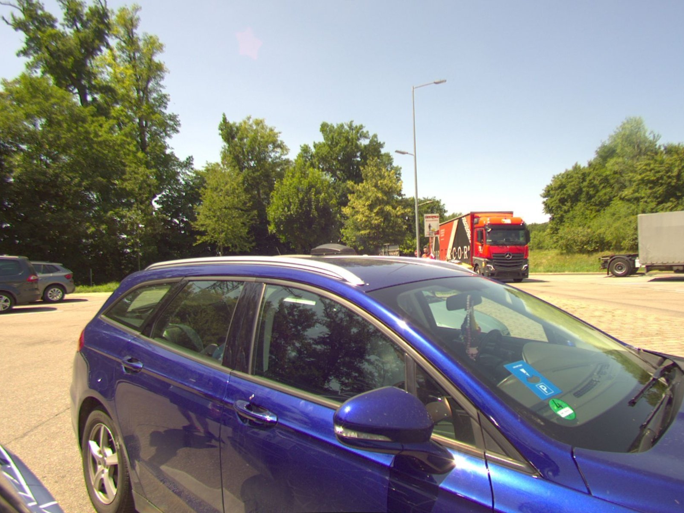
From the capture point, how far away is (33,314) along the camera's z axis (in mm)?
12978

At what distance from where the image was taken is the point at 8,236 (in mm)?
24695

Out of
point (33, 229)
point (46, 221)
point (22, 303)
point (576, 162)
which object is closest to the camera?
point (22, 303)

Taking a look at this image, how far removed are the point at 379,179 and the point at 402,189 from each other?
5.07ft

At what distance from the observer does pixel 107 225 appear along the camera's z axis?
98.7 feet

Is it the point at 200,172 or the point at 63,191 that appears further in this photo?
the point at 200,172

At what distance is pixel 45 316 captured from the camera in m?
12.6

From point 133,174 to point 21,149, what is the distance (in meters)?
6.80

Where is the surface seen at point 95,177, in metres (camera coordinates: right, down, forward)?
(-14.79, -4.65, 26.03)

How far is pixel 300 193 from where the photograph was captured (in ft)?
116

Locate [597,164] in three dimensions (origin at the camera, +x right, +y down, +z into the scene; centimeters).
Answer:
(2963, -1035, 4876)

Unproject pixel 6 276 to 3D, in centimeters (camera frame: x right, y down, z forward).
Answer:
(-1007, 59, 1306)

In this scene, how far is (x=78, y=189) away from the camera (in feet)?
82.0

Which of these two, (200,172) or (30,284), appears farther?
(200,172)

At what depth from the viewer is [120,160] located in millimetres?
31656

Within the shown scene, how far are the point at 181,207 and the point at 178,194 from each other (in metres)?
1.98

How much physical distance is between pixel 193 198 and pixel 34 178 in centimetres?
1817

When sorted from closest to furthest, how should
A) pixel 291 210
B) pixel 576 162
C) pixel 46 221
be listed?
1. pixel 46 221
2. pixel 291 210
3. pixel 576 162

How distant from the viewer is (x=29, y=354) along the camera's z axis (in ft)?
23.3

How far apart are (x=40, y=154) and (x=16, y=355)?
2291cm

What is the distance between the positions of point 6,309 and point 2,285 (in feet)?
2.36

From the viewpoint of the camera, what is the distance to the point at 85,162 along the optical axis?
85.9 feet

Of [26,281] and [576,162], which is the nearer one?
[26,281]
